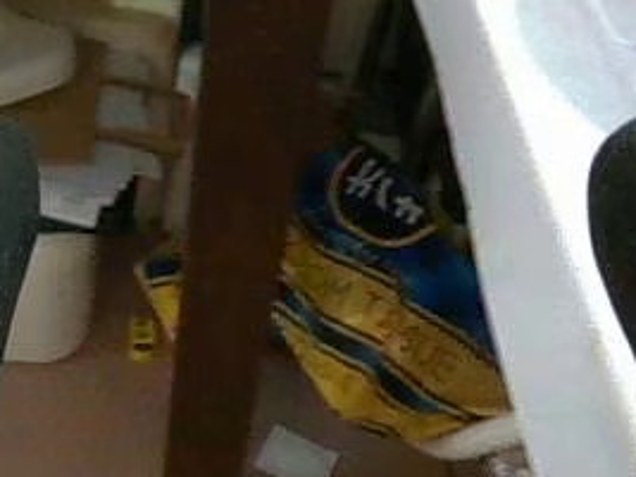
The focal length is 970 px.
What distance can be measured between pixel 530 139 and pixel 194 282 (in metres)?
0.429

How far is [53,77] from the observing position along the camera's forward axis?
34.42 inches

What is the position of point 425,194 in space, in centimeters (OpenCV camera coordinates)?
(10.7, -4.6, 98.7)

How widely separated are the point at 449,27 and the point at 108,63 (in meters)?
0.690

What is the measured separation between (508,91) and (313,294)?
0.716 metres

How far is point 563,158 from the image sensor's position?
8.42 inches

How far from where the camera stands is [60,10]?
0.934m

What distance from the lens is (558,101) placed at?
229 millimetres

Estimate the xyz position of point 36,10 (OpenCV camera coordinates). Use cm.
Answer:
(-27.7, -22.4, 92.3)

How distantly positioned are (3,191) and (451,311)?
86.9cm

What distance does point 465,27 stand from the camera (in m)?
0.267

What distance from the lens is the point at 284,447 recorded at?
39.30 inches

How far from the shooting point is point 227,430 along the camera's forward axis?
75.7cm

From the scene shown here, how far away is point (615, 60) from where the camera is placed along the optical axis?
245 mm

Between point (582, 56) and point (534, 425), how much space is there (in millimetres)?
98

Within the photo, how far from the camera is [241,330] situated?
664 mm

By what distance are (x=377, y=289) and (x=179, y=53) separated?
0.985ft

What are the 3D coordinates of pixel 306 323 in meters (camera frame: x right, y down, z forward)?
(-0.012, 0.078, 0.945)
